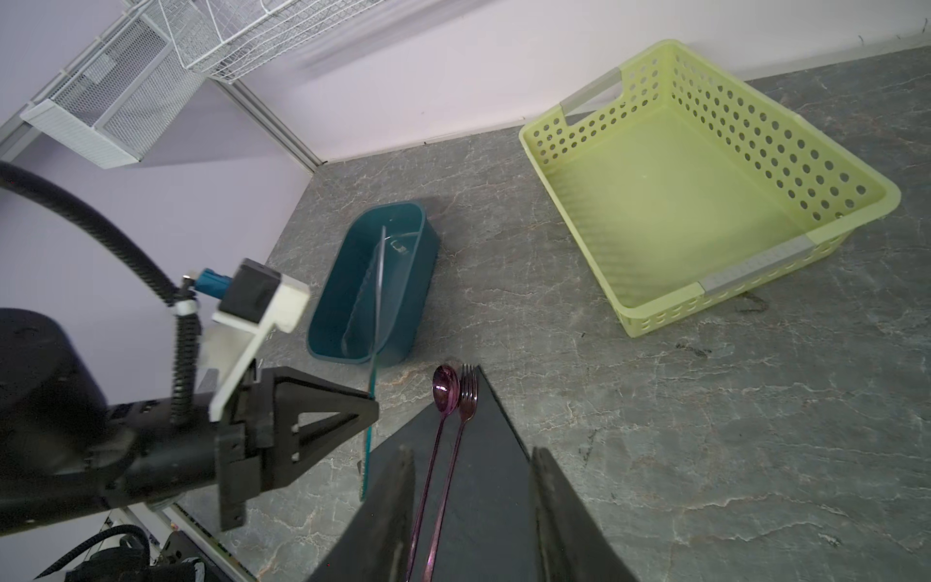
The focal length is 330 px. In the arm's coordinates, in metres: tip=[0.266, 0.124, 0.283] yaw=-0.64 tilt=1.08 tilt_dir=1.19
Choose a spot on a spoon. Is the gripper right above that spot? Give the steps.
Spoon: pixel (444, 377)
Going straight down, the gripper lands at: (593, 487)
Error right in the picture: about -0.149 m
Error up in the picture: about 0.110 m
Picture right, in the arm's axes = (cos(yaw), sin(yaw)) = (cos(-0.64), sin(-0.64)) = (0.802, -0.597)
Picture up, in the arm's axes = (-sin(yaw), cos(yaw)) = (0.597, 0.802)
Move = error right * picture right + error up * picture up = -0.149 * (0.802, -0.597) + 0.110 * (0.597, 0.802) = (-0.054, 0.177) m
Target = tip + move = (0.266, 0.124) + (-0.054, 0.177) = (0.212, 0.301) m
Distance to move = sqrt((-0.054)^2 + 0.177^2) = 0.185 m
Lined up (within 0.02 m)? 0.185 >= 0.02, so no
